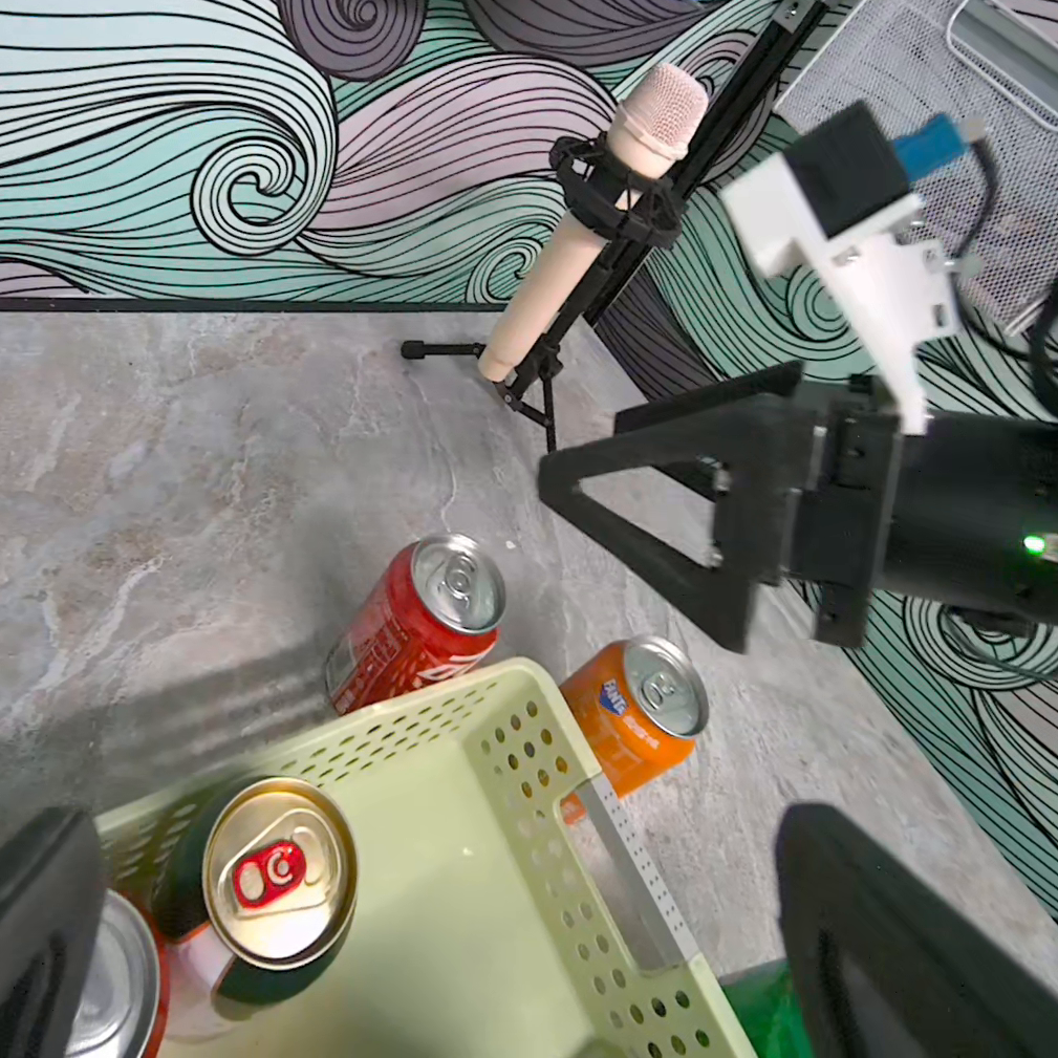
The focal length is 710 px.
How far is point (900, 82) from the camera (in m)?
0.578
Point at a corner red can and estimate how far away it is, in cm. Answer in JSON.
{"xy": [424, 627], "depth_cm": 33.4}
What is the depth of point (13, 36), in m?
0.401
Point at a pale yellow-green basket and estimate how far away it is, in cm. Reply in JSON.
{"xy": [487, 959], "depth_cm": 35.3}
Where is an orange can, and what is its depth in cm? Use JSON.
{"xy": [633, 693], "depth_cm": 35.7}
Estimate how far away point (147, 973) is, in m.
0.201
